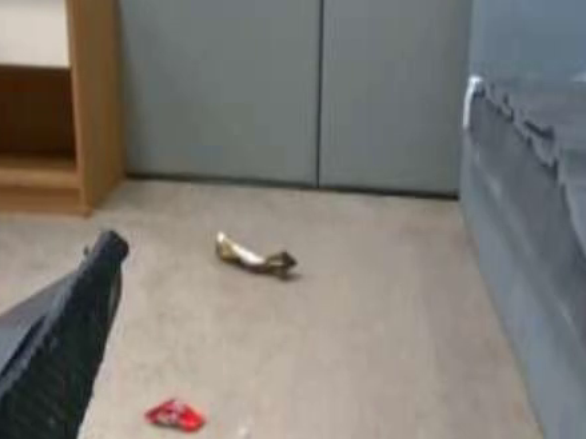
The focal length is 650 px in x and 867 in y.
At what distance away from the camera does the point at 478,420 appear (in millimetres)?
900

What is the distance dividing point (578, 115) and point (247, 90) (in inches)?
38.70

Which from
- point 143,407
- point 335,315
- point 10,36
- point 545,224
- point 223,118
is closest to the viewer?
point 545,224

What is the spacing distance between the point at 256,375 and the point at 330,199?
30.94 inches

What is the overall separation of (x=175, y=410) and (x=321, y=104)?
1.000 meters

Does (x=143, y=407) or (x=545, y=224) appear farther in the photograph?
(x=143, y=407)

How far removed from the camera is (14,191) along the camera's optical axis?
1.605m

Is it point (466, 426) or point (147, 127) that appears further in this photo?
point (147, 127)

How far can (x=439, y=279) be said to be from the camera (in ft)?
4.296

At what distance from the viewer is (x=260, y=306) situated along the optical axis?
3.966 ft

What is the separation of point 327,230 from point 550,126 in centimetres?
72.3

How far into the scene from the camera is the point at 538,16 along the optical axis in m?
1.478

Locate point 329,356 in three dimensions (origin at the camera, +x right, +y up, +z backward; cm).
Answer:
(6.0, -16.9, -104.9)

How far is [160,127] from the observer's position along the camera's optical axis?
183.1 cm

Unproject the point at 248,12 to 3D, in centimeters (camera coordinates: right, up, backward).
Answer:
(-10.9, 40.0, -174.4)

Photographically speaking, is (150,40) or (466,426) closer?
(466,426)

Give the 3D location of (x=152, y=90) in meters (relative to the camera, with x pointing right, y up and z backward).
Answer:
(-0.371, 0.257, -1.811)

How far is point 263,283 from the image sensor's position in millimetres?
1289

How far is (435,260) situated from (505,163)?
0.414 meters

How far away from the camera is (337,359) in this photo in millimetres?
1048

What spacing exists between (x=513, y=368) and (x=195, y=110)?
1.085 metres

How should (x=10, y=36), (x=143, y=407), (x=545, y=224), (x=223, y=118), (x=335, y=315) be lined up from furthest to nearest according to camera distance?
(x=223, y=118)
(x=10, y=36)
(x=335, y=315)
(x=143, y=407)
(x=545, y=224)

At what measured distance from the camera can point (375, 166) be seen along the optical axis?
179.5cm
